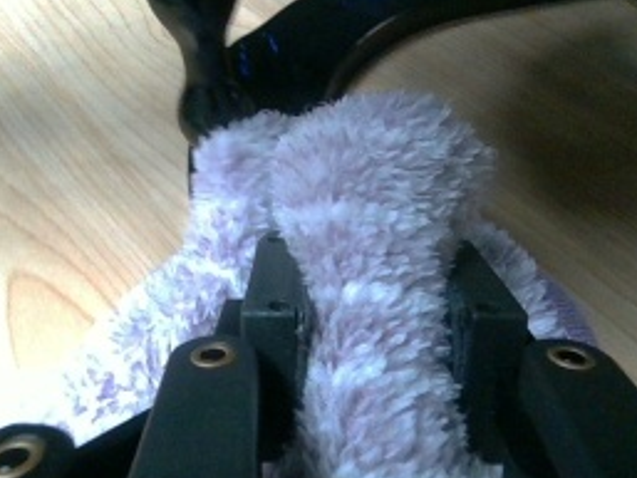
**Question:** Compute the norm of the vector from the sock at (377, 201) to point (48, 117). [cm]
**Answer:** 15.4 cm

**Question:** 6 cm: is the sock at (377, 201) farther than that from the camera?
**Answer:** yes

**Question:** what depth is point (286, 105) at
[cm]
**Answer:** 18.0 cm

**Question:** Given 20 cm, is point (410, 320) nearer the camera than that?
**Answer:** yes

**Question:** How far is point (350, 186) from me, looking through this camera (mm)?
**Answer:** 92 mm

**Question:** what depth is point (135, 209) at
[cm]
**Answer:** 16.5 cm

